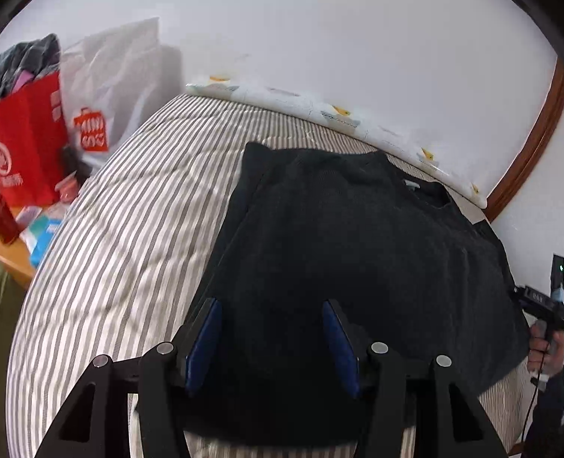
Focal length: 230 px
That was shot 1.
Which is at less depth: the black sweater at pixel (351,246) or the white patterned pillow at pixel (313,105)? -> That would be the black sweater.
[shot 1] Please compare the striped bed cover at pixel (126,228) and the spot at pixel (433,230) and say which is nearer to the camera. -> Going with the striped bed cover at pixel (126,228).
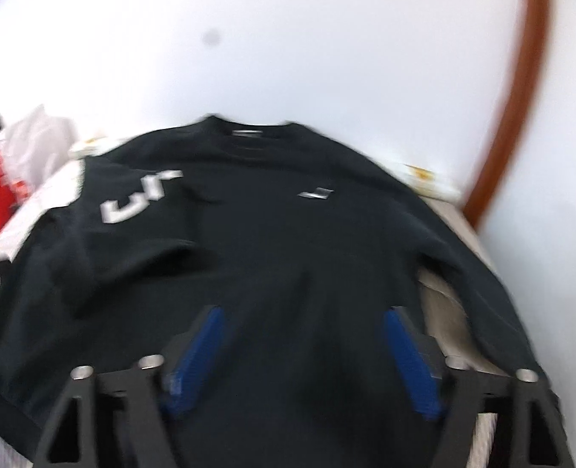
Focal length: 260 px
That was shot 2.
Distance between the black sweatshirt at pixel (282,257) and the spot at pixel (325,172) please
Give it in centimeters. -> I get 21.7 cm.
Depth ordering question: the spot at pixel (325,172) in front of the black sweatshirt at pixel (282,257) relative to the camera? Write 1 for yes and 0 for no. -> 0
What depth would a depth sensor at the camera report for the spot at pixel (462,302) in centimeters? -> Somewhere near 25.7 cm.
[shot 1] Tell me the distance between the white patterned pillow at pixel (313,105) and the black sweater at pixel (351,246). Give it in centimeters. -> Straight line: 31.8 cm.
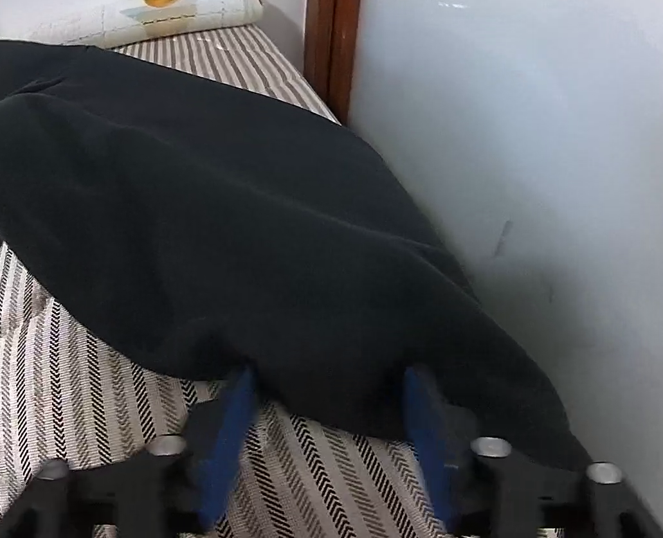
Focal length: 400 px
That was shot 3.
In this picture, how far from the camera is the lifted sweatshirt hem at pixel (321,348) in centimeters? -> Estimated at 12.1 cm.
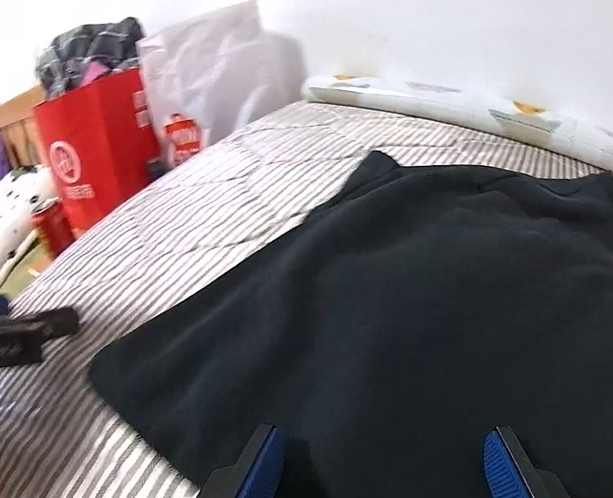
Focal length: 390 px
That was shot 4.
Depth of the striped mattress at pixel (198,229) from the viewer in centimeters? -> Looks like 30.8 cm.
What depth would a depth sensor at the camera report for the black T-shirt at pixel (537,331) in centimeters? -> Roughly 14.9 cm from the viewpoint.
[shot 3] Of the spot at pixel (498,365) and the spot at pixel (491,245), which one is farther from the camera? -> It would be the spot at pixel (491,245).
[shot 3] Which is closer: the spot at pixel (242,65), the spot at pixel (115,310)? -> The spot at pixel (115,310) is in front.
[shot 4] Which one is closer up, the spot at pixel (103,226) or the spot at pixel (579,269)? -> the spot at pixel (579,269)
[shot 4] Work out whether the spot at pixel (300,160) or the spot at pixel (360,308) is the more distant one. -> I think the spot at pixel (300,160).
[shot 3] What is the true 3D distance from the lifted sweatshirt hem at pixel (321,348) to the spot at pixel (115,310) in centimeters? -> Looks like 7.3 cm.
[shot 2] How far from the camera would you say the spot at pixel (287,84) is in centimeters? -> I'd say 42.9 cm.
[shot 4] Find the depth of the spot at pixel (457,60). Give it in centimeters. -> It's roughly 44.6 cm from the lens.
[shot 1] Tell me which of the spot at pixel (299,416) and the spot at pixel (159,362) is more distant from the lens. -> My answer is the spot at pixel (299,416).
